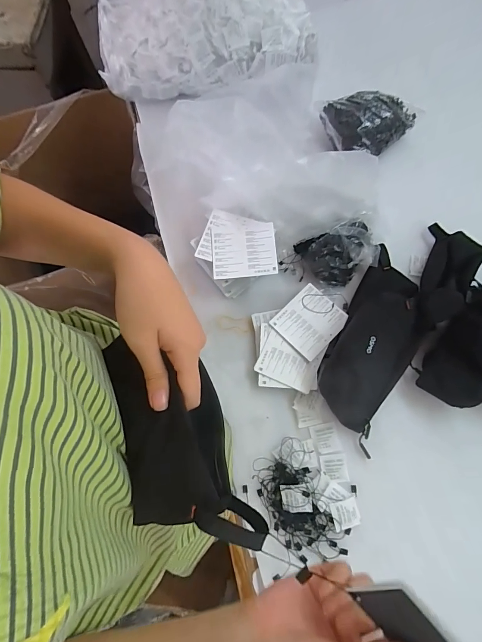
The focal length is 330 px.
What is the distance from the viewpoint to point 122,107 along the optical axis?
877mm

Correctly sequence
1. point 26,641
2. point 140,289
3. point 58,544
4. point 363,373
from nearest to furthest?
point 26,641 → point 58,544 → point 140,289 → point 363,373

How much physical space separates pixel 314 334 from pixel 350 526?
282 mm

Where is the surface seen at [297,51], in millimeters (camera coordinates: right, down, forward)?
(103, -493, 612)

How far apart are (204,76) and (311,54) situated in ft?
0.669

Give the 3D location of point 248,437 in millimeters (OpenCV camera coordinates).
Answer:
(12, 182, 521)

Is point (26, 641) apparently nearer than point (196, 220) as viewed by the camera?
Yes

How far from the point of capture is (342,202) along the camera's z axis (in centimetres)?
52.7

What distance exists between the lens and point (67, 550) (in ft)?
0.637

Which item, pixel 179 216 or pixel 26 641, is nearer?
pixel 26 641

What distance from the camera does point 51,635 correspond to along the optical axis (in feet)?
0.562

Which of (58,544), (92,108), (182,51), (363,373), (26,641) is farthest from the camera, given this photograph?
(92,108)

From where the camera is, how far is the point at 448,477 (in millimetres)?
503

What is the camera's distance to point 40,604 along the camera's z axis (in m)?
0.170

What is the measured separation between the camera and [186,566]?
0.416 metres

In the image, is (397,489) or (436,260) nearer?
(397,489)

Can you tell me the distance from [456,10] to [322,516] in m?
1.090

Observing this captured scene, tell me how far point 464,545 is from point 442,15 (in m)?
1.063

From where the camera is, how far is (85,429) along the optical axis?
21.7 centimetres

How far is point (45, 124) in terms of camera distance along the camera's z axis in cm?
91.4

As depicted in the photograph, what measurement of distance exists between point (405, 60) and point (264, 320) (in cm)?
74.4

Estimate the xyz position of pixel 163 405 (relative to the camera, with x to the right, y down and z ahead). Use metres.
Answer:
(-0.060, 0.066, 0.261)

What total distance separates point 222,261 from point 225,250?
0.020 metres
